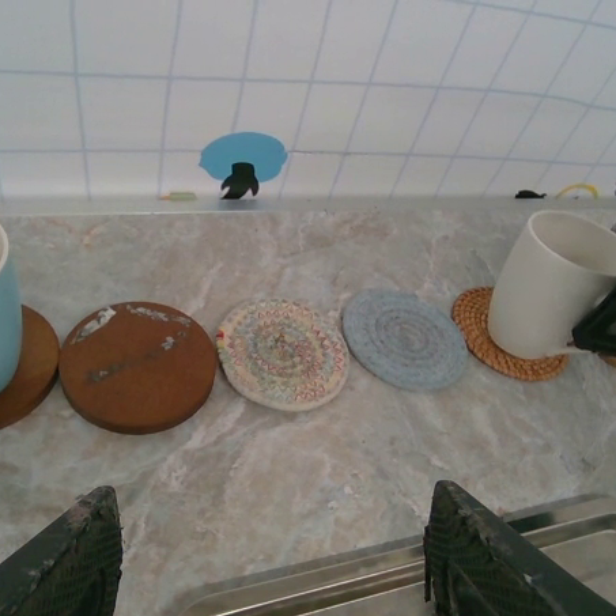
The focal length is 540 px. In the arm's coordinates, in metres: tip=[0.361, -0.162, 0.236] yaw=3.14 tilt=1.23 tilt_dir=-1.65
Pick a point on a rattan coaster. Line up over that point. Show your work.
Rattan coaster: pixel (482, 340)
Where the gripper would land: below the image
Gap right in the image: about 0.232 m
Gap up in the image: about 0.263 m
Image right, in the arm's axes = (cos(yaw), sin(yaw)) = (cos(3.14), sin(3.14)) = (-1.000, 0.002)
Image up, in the arm's axes = (-sin(yaw), cos(yaw)) = (-0.002, -1.000)
Move = gap right * image right + gap up * image up = 0.232 * (-1.000, 0.002) + 0.263 * (-0.002, -1.000) = (-0.233, -0.263) m
Target = tip + move = (0.361, -0.162) + (-0.233, -0.263) = (0.128, -0.425) m
Distance to move = sqrt((-0.233)^2 + (-0.263)^2) = 0.351 m
Lined up before the move (within 0.02 m)? 0.351 >= 0.02, so no
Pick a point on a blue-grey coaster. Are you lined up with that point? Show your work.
Blue-grey coaster: pixel (404, 336)
Where the gripper would land: below the image
Gap right in the image: about 0.159 m
Gap up in the image: about 0.256 m
Image right, in the arm's axes = (cos(yaw), sin(yaw)) = (cos(3.14), sin(3.14)) = (-1.000, 0.002)
Image up, in the arm's axes = (-sin(yaw), cos(yaw)) = (-0.002, -1.000)
Move = gap right * image right + gap up * image up = 0.159 * (-1.000, 0.002) + 0.256 * (-0.002, -1.000) = (-0.160, -0.256) m
Target = tip + move = (0.361, -0.162) + (-0.160, -0.256) = (0.201, -0.418) m
Distance to move = sqrt((-0.160)^2 + (-0.256)^2) = 0.302 m
Lined up (within 0.02 m)? 0.302 >= 0.02, so no
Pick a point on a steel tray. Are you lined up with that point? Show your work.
Steel tray: pixel (348, 599)
Where the gripper would land: below the image
Gap right in the image: about 0.091 m
Gap up in the image: about 0.051 m
Image right, in the arm's axes = (cos(yaw), sin(yaw)) = (cos(3.14), sin(3.14)) = (-1.000, 0.002)
Image up, in the arm's axes = (-sin(yaw), cos(yaw)) = (-0.002, -1.000)
Move = gap right * image right + gap up * image up = 0.091 * (-1.000, 0.002) + 0.051 * (-0.002, -1.000) = (-0.091, -0.051) m
Target = tip + move = (0.361, -0.162) + (-0.091, -0.051) = (0.270, -0.213) m
Distance to move = sqrt((-0.091)^2 + (-0.051)^2) = 0.104 m
Lined up (within 0.02 m)? 0.104 >= 0.02, so no
